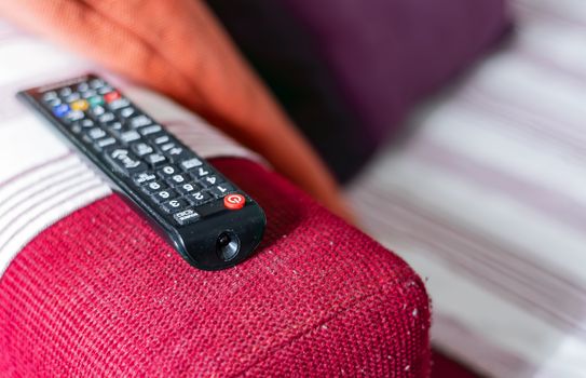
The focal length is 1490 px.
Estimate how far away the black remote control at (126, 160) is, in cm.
75.9
